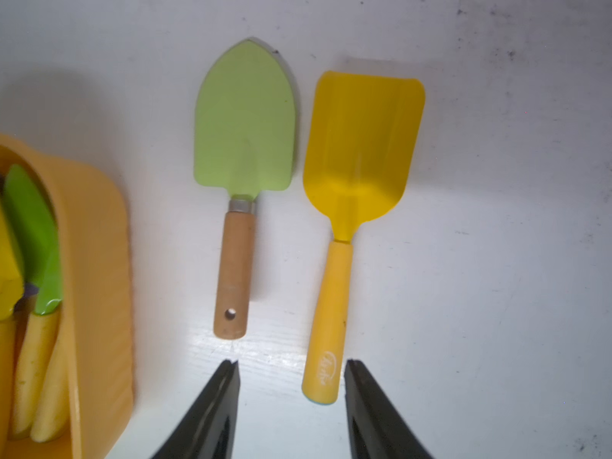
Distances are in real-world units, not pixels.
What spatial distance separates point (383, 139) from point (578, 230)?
0.489 feet

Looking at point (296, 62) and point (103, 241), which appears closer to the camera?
point (103, 241)

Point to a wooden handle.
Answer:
[235,260]

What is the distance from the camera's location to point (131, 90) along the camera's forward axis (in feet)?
0.596

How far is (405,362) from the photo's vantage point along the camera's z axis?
0.674 ft

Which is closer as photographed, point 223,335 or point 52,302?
point 223,335

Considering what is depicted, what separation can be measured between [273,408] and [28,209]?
236mm

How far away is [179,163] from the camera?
18.8cm

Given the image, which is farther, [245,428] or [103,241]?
[245,428]

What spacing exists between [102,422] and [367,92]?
26.9cm

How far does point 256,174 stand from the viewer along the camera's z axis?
0.182m

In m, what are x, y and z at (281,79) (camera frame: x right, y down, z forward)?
(-0.017, -0.096, 0.175)

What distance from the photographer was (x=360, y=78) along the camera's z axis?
0.162 m

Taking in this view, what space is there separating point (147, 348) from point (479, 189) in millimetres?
280

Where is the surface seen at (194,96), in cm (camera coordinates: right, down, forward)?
(-8.2, -9.2, 18.2)

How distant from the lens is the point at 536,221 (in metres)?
0.193

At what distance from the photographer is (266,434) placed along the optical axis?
0.215 m

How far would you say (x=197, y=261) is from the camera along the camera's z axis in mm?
196
